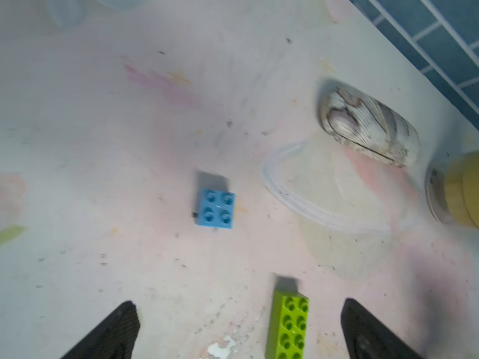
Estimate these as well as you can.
The depth of the light-blue square brick is 8 inches.
Relative to the camera, the map-patterned case sits at a depth of 10 inches.
